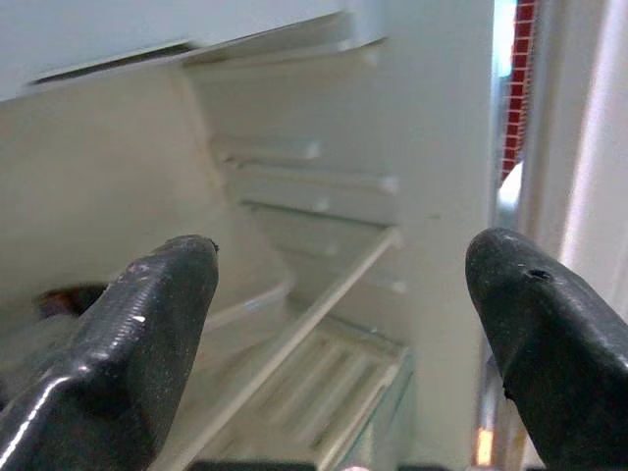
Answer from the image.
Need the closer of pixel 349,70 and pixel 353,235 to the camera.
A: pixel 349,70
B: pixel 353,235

A

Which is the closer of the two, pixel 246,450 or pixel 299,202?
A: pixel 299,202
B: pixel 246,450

B

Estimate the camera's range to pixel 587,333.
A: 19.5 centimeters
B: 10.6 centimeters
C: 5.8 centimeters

C

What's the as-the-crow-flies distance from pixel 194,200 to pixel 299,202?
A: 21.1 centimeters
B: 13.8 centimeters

B

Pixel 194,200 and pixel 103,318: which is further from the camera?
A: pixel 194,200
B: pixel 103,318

A

